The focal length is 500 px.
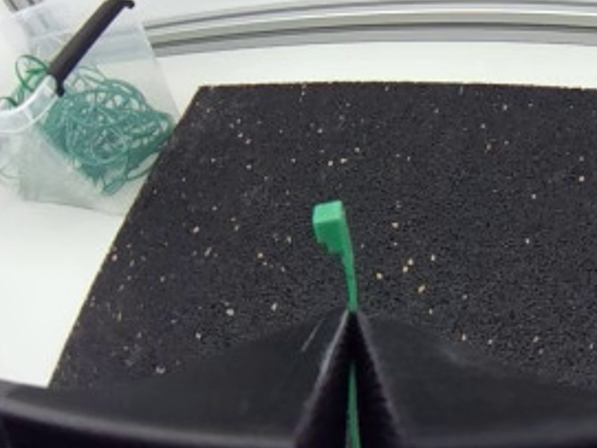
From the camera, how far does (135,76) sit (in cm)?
47.6

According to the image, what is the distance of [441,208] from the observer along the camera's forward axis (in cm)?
36.7

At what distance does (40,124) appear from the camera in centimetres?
36.8

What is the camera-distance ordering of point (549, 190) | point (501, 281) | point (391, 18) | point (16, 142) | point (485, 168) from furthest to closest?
point (391, 18), point (16, 142), point (485, 168), point (549, 190), point (501, 281)

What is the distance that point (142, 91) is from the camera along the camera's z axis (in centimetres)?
49.2

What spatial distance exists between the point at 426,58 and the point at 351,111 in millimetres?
109

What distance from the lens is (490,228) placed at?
0.345m

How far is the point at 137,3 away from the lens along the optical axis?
25.52 inches

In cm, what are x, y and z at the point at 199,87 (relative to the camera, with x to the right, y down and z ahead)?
(-12.2, -16.3, 58.4)

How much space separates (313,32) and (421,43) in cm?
12.8

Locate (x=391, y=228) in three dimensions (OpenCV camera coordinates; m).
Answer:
(0.069, 0.004, 0.373)

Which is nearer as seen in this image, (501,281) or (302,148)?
(501,281)

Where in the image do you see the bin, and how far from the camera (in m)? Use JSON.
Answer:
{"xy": [62, 100], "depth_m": 0.394}

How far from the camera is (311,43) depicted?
557 mm

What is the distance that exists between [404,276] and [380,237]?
0.039 metres

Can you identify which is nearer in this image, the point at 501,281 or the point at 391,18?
the point at 501,281

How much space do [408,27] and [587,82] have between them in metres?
0.200

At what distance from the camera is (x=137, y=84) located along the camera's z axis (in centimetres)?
48.4
